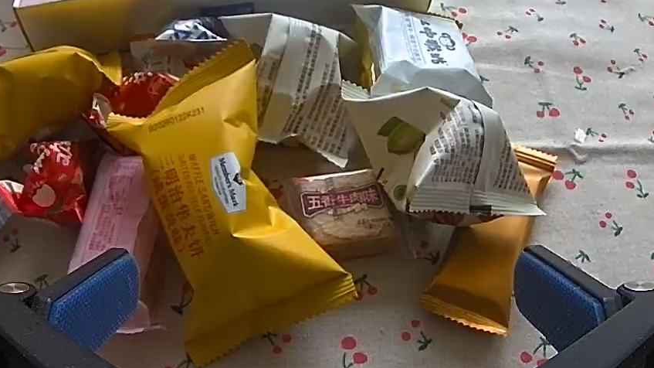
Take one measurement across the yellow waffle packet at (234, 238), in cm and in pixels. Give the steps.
Real span ~ 11.1 cm
Opposite edges: (169, 90), (275, 329)
Span in the image = sqrt((275 - 169)**2 + (329 - 90)**2) = 261 px
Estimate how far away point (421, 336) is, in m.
0.229
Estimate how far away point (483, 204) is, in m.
0.227
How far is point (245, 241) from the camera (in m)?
0.202
